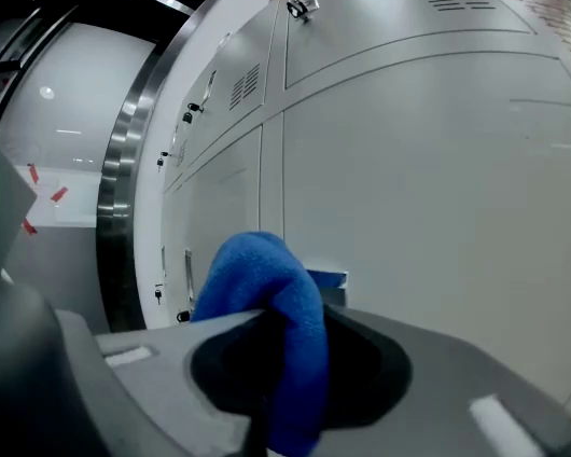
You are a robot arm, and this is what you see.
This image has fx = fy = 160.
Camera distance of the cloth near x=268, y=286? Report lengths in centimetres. 8.5 centimetres
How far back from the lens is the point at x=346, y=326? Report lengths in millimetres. 70 millimetres
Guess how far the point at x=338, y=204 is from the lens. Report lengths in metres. 0.106 metres
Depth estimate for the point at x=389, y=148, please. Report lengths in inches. 3.2 inches
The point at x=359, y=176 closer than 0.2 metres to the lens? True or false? True
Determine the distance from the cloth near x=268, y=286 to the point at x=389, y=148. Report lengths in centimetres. 10.9 centimetres
